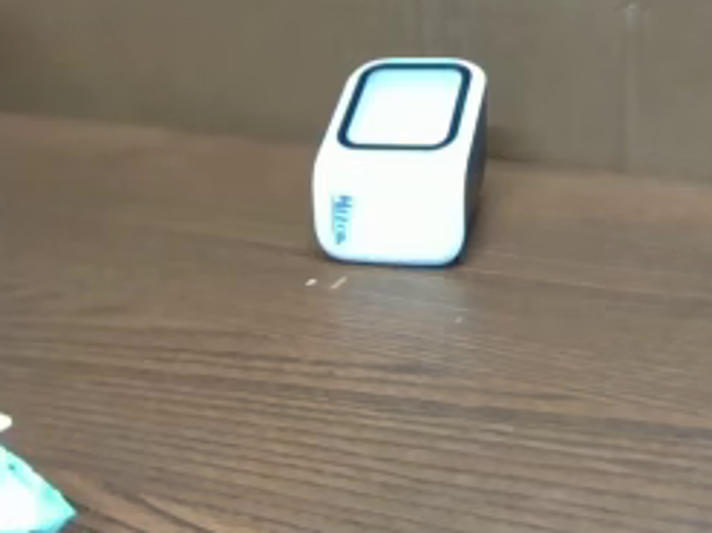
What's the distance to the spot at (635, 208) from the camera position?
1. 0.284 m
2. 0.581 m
2
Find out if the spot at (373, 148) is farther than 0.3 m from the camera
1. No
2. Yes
2
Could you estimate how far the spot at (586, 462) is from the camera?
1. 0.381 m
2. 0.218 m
1
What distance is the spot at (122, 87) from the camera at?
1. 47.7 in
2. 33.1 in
2
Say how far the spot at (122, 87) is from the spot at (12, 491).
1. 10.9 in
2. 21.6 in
2
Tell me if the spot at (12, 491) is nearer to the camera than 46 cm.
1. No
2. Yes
2
